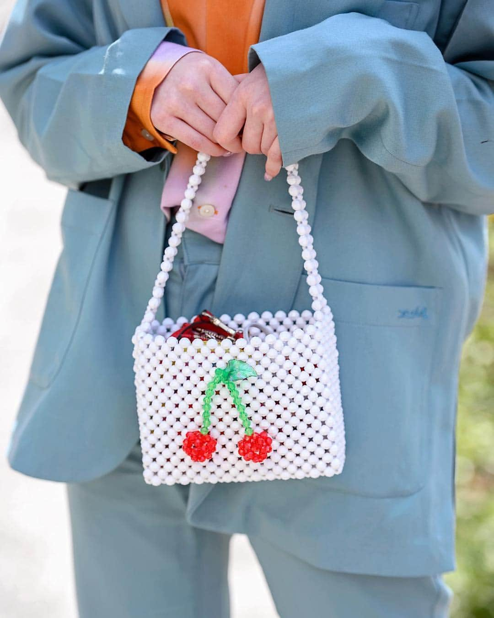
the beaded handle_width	18.4 cm
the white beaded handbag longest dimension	31.2 cm
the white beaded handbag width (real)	20.0 cm
